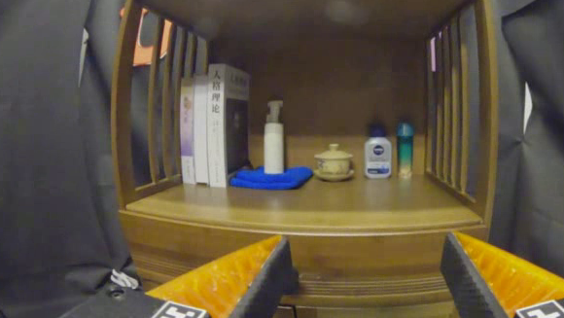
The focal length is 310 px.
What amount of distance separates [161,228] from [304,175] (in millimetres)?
343

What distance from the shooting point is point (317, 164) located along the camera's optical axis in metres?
0.69

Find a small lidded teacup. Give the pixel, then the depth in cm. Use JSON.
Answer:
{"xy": [334, 162], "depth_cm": 65.7}

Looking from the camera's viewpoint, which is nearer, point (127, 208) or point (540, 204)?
point (127, 208)

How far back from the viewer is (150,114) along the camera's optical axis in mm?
532

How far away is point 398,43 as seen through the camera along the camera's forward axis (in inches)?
25.52

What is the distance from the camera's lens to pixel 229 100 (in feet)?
2.07

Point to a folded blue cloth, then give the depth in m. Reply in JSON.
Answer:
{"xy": [269, 179], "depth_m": 0.622}

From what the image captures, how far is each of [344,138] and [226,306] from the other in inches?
25.62

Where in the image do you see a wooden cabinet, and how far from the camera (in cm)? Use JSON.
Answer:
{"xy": [312, 217], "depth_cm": 44.8}

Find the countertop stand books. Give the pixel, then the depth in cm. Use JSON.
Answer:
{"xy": [213, 124], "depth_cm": 61.0}

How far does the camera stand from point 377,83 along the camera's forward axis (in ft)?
2.22

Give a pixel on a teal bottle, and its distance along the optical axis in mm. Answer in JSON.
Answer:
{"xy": [405, 148], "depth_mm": 671}

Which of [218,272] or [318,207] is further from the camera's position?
[318,207]

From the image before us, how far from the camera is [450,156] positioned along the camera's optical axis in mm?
502

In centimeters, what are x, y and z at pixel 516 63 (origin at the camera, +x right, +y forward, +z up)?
(79.5, 80.6, 36.4)

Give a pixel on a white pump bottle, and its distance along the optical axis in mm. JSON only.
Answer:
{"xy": [273, 139], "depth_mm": 707}

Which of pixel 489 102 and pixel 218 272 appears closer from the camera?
pixel 218 272

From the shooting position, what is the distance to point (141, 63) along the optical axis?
3.579 feet

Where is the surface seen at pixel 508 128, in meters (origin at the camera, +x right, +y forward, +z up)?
(0.764, 0.865, 0.098)

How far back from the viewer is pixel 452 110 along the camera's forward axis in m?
0.47

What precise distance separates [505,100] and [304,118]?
72.0 centimetres

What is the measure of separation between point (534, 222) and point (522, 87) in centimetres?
55.0
